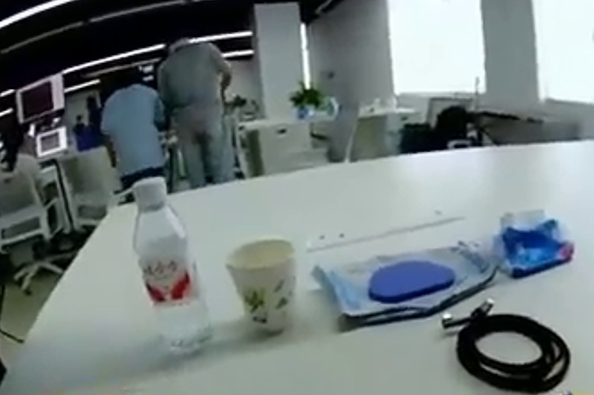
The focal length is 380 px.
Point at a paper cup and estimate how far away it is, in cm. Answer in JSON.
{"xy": [262, 290], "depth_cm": 36.4}
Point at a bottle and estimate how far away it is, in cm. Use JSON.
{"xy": [158, 240], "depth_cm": 31.9}
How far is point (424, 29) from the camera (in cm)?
366.8
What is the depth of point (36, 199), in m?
2.08
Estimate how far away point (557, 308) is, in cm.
37.4
